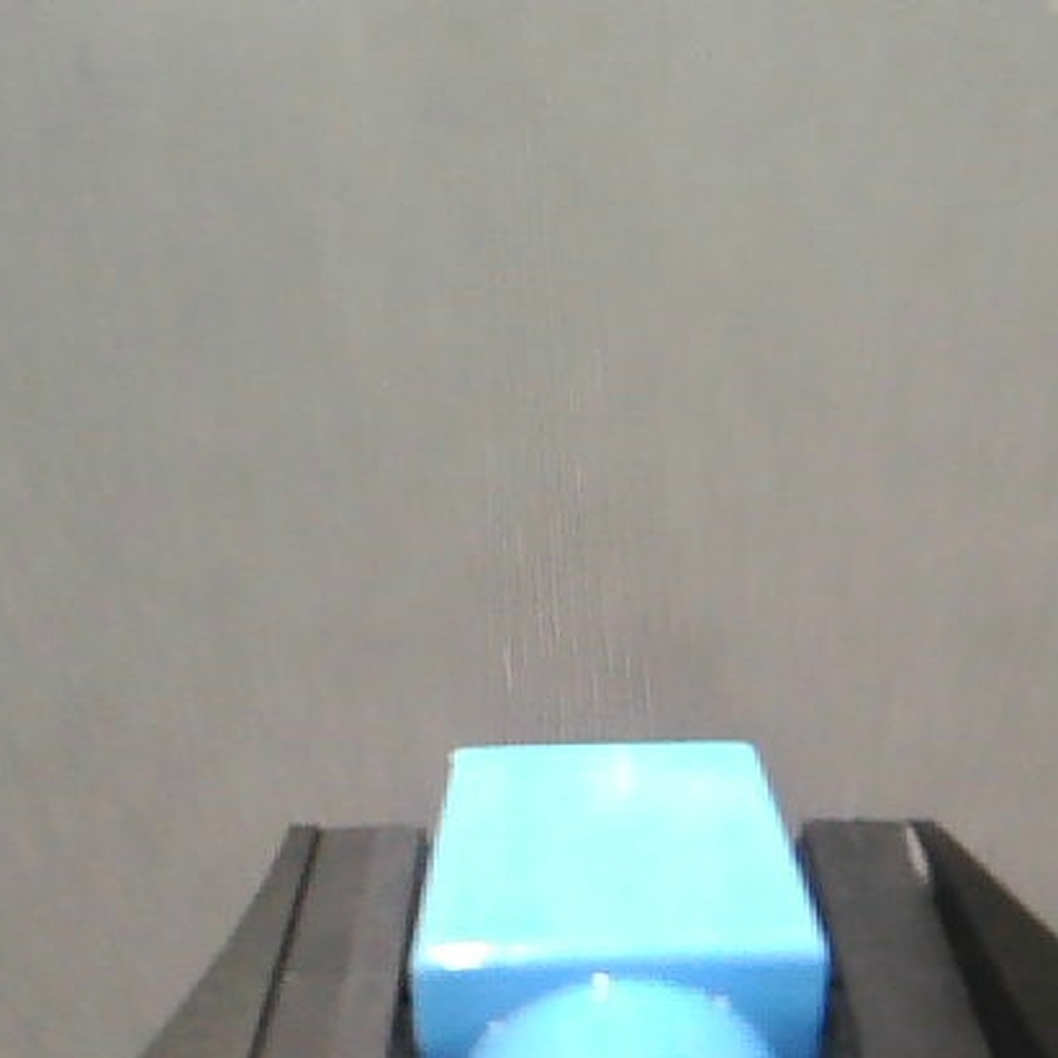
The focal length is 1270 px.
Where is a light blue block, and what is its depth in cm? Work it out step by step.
Position in the image: (584, 858)
Edge pixels: (415, 942), (818, 925)
Size in the image = sqrt((818 - 415)^2 + (942 - 925)^2) = 403 px
Real size: about 3.0 cm
Depth = focal length * real size / size in the image = 1270 * 3.0 / 403 = 9.5 cm
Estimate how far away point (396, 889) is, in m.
0.101
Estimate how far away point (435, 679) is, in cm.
34.2
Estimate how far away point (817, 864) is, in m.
0.103
